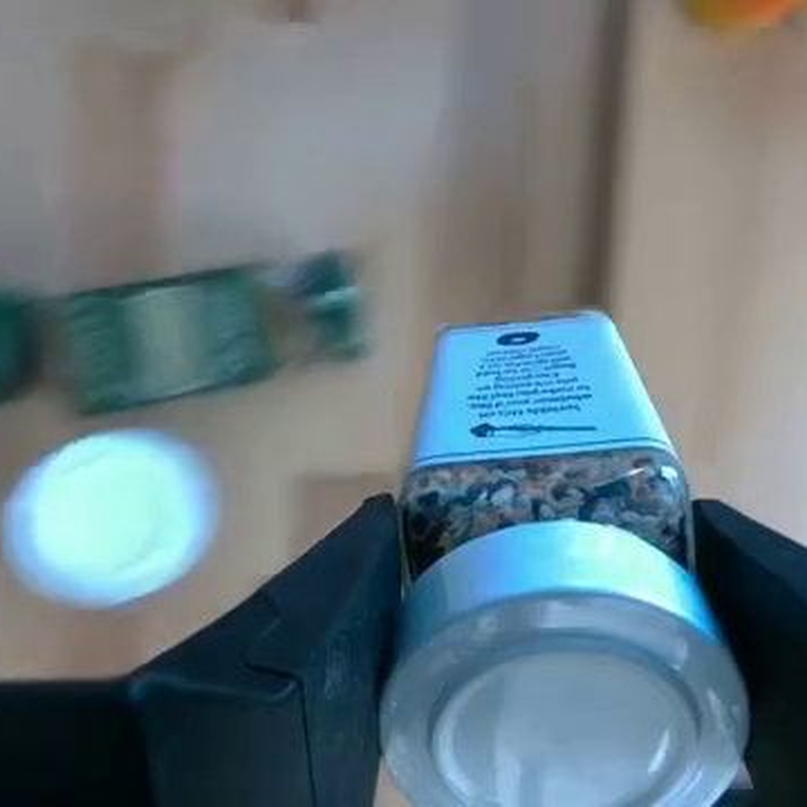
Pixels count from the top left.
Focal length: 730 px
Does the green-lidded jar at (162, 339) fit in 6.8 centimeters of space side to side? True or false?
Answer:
true
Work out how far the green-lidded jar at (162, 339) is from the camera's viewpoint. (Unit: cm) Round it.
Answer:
Its depth is about 25 centimeters.
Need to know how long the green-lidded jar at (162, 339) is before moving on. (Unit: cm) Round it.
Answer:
Approximately 10 centimeters.
